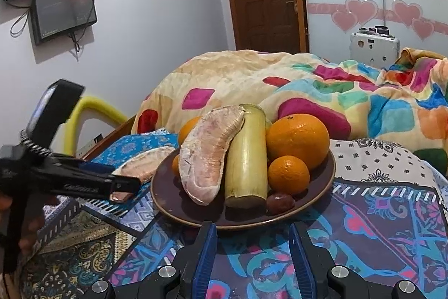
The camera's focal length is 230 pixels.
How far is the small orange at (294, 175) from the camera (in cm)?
19.3
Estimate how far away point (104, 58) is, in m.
1.078
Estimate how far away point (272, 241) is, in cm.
17.5
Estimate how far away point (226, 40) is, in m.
2.462
